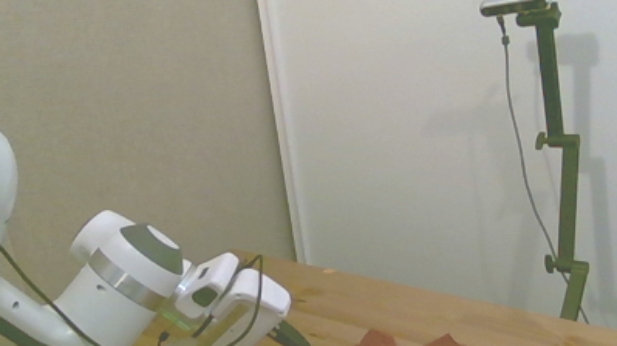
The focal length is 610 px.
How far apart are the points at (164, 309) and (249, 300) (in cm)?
10.4
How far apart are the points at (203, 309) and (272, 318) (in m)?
0.085
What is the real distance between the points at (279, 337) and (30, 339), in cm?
29.2
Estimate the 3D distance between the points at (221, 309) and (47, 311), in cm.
20.2
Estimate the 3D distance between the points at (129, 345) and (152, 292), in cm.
6.7
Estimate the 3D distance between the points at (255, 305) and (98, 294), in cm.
18.9
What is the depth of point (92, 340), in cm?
62.7
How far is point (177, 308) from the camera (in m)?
0.735
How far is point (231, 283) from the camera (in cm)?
73.4
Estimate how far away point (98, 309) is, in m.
0.629
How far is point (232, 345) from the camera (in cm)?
77.7
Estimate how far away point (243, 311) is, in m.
0.747
